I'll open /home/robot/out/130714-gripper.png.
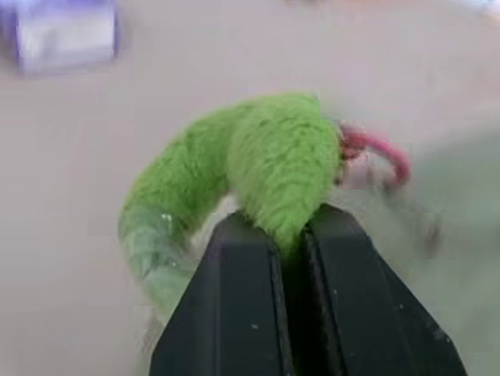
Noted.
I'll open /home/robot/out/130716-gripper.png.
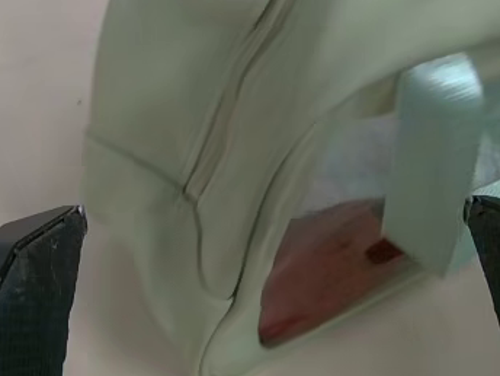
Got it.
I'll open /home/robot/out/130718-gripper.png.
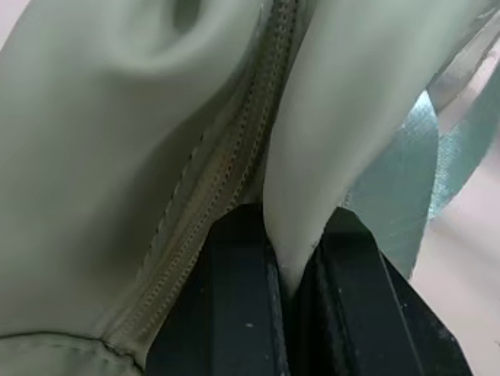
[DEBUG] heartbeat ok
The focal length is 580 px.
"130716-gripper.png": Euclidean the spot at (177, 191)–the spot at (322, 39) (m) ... 0.06
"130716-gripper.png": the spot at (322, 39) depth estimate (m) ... 0.14
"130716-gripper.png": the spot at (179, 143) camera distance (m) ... 0.17
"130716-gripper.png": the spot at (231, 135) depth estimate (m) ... 0.16
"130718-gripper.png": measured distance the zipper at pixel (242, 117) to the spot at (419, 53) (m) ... 0.03
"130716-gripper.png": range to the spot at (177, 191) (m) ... 0.17
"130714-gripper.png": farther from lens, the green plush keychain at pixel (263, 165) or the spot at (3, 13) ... spot at (3, 13)
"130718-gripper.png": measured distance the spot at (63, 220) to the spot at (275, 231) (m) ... 0.04
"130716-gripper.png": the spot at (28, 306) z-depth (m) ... 0.07
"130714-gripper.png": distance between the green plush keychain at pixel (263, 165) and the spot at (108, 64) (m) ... 0.46
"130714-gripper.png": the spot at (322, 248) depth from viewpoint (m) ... 0.08
